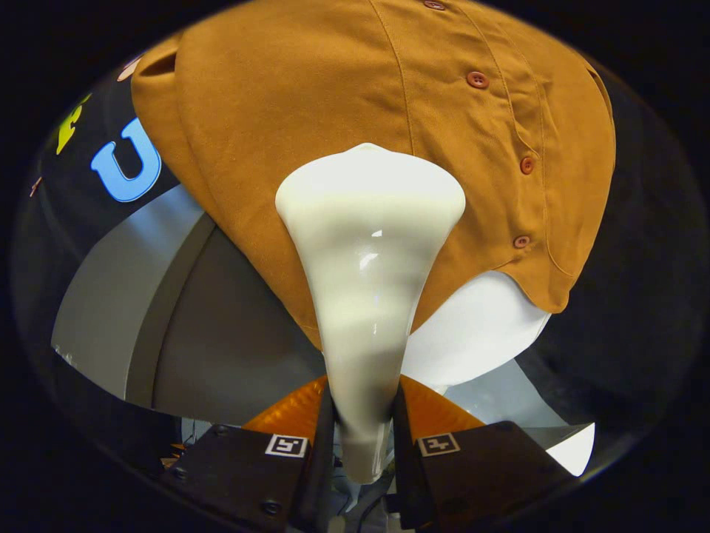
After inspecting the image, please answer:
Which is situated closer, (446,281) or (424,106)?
(424,106)

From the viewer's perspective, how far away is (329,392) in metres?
0.113

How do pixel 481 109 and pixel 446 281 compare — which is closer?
pixel 481 109

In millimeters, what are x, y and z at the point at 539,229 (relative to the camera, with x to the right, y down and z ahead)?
(148, -37, 153)

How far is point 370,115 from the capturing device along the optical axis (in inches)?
4.58

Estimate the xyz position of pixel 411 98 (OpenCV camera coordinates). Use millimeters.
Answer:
(32, -114, 107)

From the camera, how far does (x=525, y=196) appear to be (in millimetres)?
136

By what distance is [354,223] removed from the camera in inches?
4.31

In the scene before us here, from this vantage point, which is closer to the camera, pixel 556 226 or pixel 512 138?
pixel 512 138

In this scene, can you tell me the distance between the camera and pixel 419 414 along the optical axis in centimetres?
8.4

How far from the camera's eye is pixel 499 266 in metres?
0.183

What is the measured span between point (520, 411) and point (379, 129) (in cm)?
105.0

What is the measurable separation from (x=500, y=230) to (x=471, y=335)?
0.142m

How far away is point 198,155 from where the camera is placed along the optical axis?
0.117 m

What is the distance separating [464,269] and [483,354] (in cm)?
15.2

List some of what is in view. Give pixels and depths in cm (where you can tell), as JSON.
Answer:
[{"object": "grey panel", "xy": [182, 318]}, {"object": "black booth wall", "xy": [78, 215]}, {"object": "brown button-up shirt", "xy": [300, 96]}, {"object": "button placket", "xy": [500, 126], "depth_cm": 10.9}, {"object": "white form", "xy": [478, 326], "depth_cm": 22.8}, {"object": "white garment steamer", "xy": [367, 252], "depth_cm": 10.9}]

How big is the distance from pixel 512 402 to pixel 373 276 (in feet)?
3.163

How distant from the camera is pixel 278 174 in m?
0.134
